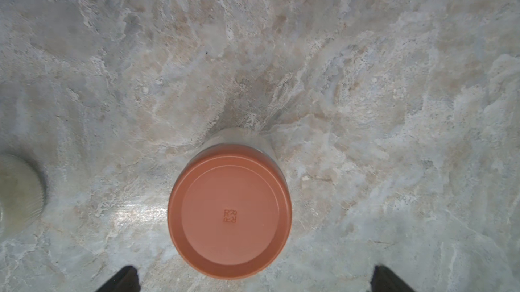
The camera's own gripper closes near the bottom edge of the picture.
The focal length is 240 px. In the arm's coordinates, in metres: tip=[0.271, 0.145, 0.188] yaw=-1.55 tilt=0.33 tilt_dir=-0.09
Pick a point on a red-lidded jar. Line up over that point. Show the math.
Red-lidded jar: pixel (228, 210)
Going straight down, the gripper lands at: (257, 214)
Error right in the picture ≈ -0.017 m
Error up in the picture ≈ 0.002 m
Picture right, in the arm's axes = (cos(yaw), sin(yaw)) = (cos(-1.55), sin(-1.55)) = (0.021, -1.000)
Picture up, in the arm's axes = (-sin(yaw), cos(yaw)) = (1.000, 0.021)
Move = error right × picture right + error up × picture up = -0.017 × (0.021, -1.000) + 0.002 × (1.000, 0.021) = (0.002, 0.017) m
New position = tip + move = (0.271, 0.145) + (0.002, 0.017) = (0.273, 0.162) m
Length of the move = √(0.002² + 0.017²) = 0.017 m
Lined up before the move (within 0.02 m)? 0.017 < 0.02, so yes
